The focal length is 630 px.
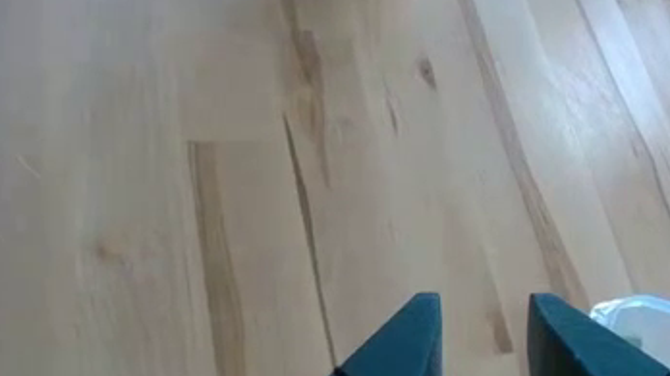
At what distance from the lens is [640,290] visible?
31.9 centimetres

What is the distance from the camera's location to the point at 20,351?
0.222 metres

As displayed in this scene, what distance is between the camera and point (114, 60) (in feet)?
0.928

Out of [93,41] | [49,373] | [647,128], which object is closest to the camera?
[49,373]

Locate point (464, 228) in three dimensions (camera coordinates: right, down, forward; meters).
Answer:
(0.063, 0.020, 0.300)

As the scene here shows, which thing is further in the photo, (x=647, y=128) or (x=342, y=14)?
(x=647, y=128)

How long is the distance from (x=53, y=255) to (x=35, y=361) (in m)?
0.038

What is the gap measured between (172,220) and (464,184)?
13.9cm

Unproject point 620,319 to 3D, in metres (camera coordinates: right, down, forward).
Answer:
(0.124, 0.057, 0.256)

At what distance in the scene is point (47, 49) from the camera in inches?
10.84

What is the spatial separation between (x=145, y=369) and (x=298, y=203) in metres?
0.090

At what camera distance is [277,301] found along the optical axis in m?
0.256

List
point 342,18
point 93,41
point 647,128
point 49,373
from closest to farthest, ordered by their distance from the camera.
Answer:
point 49,373
point 93,41
point 342,18
point 647,128

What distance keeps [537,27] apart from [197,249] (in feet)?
0.846

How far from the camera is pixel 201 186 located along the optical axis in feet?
0.881

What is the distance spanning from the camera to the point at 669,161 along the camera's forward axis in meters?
0.375

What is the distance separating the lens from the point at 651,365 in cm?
7.2

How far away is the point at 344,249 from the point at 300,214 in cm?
2.4

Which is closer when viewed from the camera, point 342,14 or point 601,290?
point 601,290

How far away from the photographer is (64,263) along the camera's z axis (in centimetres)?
23.9

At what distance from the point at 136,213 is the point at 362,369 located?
0.196 meters

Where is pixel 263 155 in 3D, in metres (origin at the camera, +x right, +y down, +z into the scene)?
(-0.030, -0.014, 0.285)

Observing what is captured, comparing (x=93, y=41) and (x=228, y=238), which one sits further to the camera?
(x=93, y=41)
